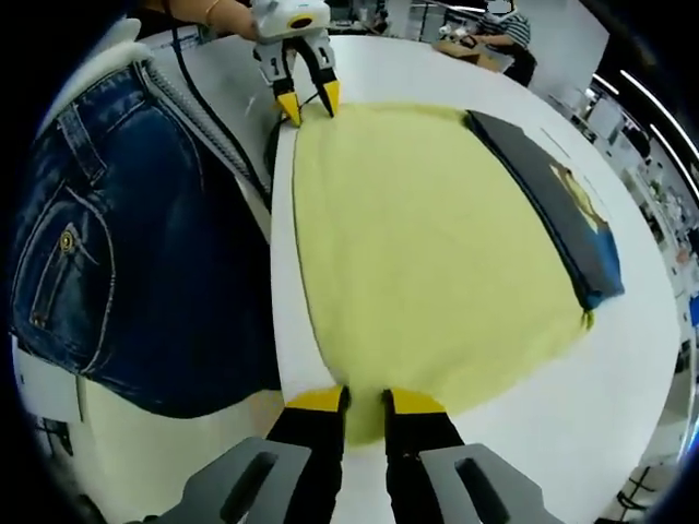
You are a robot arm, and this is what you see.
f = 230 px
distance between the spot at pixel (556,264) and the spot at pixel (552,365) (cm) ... 9.7
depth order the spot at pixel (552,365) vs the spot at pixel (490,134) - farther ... spot at pixel (490,134)
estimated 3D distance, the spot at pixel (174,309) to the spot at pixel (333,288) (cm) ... 11.7
